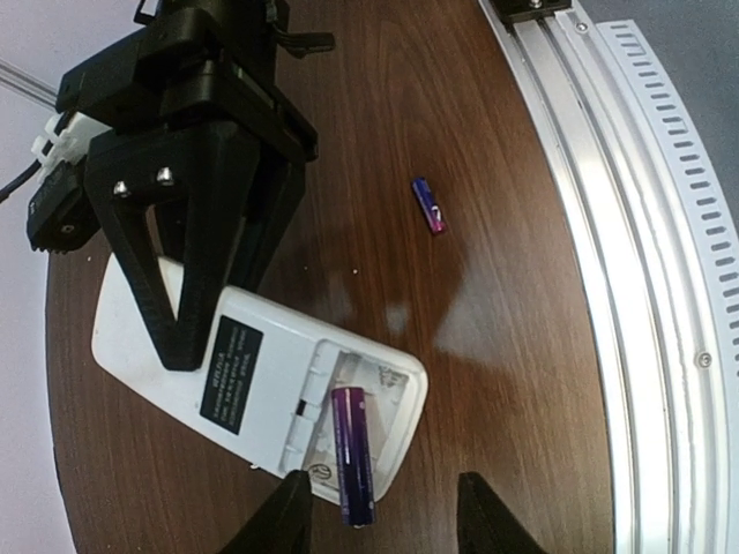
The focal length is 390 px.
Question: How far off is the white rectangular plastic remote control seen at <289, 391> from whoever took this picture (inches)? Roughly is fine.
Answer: 4 in

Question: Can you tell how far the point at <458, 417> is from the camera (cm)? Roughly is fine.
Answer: 25 cm

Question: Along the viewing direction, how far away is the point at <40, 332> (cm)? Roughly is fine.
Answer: 46 cm

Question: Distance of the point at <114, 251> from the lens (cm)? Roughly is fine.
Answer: 11 cm

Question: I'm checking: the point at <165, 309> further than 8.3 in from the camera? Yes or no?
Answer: no

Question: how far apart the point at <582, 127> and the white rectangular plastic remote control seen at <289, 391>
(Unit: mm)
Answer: 265 mm

